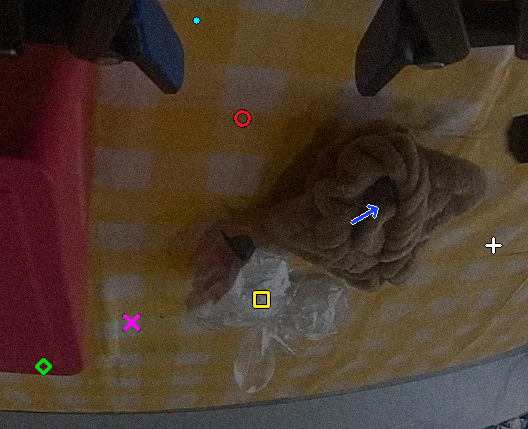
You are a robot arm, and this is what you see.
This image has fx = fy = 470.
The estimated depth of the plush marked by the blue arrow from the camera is 23.7 cm.
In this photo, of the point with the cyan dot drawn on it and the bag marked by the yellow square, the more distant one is the bag marked by the yellow square.
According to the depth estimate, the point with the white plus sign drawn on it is 39.3 cm from the camera.
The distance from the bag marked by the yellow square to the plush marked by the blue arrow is 8.9 cm.
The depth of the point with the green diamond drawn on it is 16.8 cm.
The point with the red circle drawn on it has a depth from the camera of 24.4 cm.
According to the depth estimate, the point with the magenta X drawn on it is 36.2 cm from the camera.
